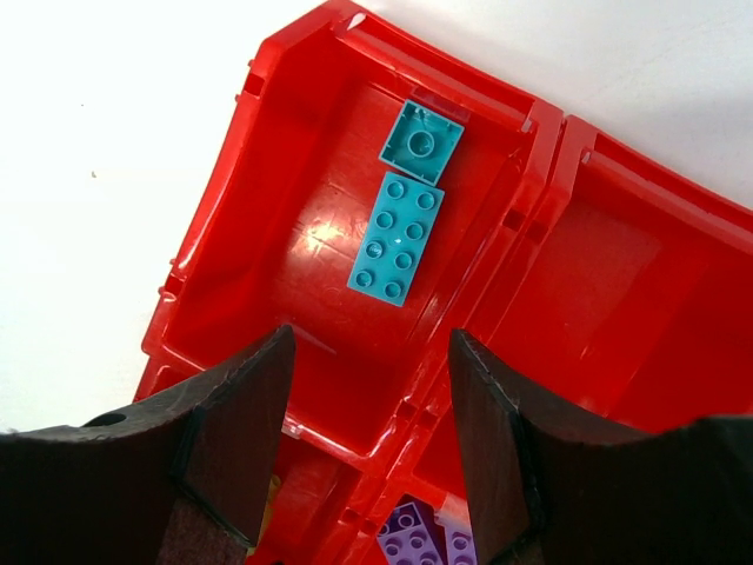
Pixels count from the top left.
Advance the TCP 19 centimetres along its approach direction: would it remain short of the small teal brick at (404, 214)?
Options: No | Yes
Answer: No
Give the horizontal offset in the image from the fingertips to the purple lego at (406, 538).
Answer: 1.8 centimetres right
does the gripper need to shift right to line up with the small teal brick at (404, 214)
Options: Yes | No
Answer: Yes
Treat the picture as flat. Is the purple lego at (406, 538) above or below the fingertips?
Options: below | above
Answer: below
